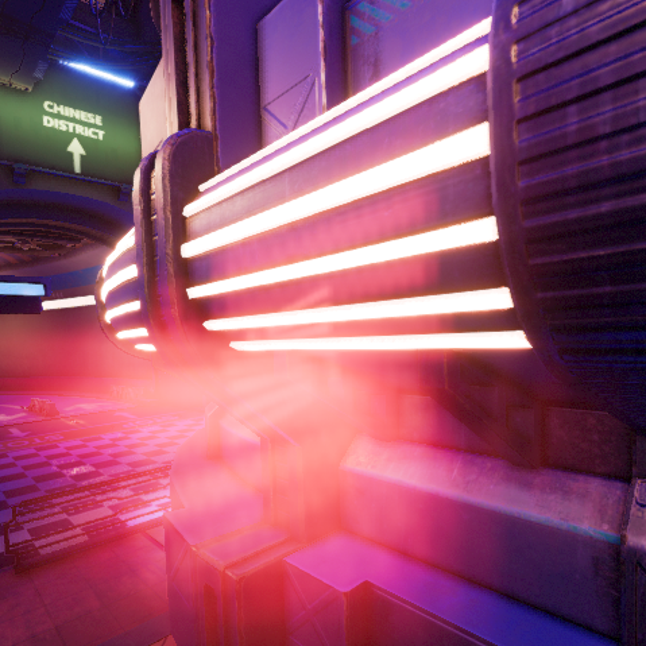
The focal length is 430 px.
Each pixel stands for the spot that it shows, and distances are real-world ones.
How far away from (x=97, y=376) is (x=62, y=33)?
2508 cm

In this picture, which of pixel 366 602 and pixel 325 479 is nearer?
pixel 366 602

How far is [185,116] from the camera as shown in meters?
2.02

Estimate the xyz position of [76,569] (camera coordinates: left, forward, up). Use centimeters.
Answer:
(447, 715, -447)

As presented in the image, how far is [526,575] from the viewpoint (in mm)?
1614

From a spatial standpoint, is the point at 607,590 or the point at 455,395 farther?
the point at 607,590

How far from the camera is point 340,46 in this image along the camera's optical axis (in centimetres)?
182

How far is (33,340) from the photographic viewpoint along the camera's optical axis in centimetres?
3928

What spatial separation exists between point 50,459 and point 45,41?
15.9m

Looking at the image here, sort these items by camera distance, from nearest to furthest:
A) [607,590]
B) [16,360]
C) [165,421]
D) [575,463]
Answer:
[607,590] → [575,463] → [165,421] → [16,360]

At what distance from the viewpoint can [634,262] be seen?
0.68 metres

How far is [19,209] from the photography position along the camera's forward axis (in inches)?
884

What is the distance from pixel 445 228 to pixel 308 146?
1.63 ft

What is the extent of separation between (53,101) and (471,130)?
87.8 feet

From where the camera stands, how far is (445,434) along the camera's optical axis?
6.65 feet

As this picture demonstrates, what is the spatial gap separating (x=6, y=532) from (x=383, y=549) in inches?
319

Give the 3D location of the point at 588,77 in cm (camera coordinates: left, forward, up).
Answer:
(-37, 67, 34)

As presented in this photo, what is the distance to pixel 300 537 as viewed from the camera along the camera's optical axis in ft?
6.79

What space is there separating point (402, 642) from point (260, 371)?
1233mm

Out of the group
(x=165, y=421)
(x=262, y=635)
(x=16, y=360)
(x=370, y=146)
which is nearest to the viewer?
(x=370, y=146)

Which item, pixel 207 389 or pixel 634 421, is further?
pixel 207 389

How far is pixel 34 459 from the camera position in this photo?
15193 mm

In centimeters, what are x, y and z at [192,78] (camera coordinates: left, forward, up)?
(57, 189, 104)
